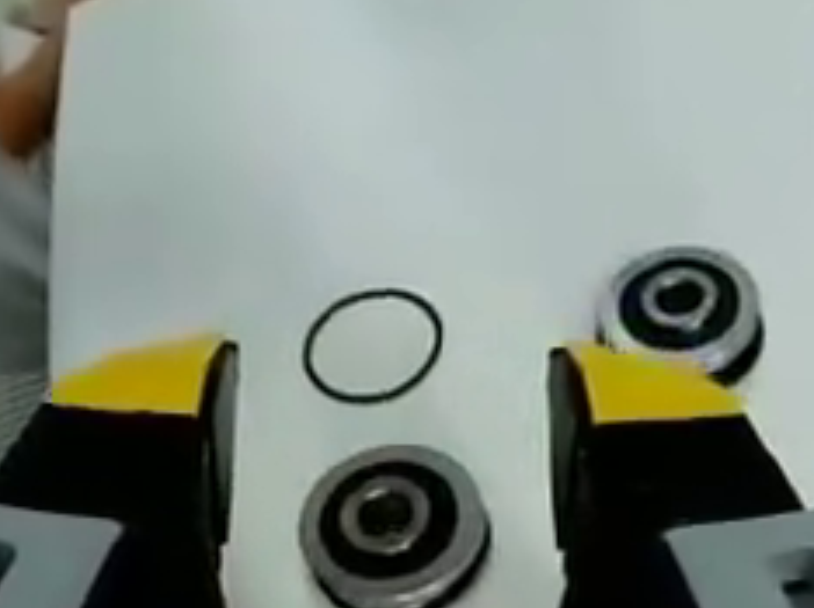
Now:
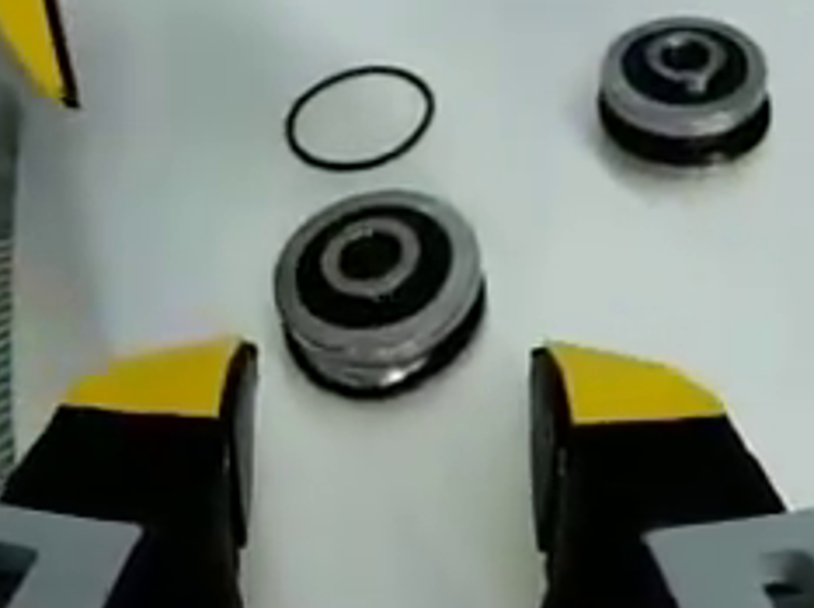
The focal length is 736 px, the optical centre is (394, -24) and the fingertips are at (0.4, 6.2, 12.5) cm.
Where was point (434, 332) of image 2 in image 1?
[448, 575]
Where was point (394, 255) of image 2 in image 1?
[407, 514]
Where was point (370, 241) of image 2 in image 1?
[384, 500]
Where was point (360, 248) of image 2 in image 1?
[375, 507]
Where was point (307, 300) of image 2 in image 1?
[330, 549]
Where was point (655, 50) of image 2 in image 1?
[654, 291]
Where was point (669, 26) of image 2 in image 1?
[669, 259]
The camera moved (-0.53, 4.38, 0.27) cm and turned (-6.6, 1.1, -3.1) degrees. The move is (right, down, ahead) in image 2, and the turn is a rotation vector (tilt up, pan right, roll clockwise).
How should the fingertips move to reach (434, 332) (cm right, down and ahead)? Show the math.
Match in image 1: (448, 575)
Lens distortion: too large to triangulate
Depth ≈ 12.4 cm
Right of the camera ≈ 0.7 cm
Down from the camera ≈ 6.6 cm
Offset = (right, down, depth) − fingertips = (0.7, 6.6, 12.4) − (0.4, 6.2, 12.5) = (0.3, 0.4, -0.1) cm
Is that point where the fingertips would close? yes
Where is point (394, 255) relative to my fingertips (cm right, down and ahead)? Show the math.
Match in image 1: (407, 514)
Lens distortion: too large to triangulate
Depth ≈ 13.7 cm
Right of the camera ≈ 0.0 cm
Down from the camera ≈ 5.5 cm
Offset = (right, down, depth) − fingertips = (0.0, 5.5, 13.7) − (0.4, 6.2, 12.5) = (-0.4, -0.7, 1.2) cm
Is that point where the fingertips would close? maybe
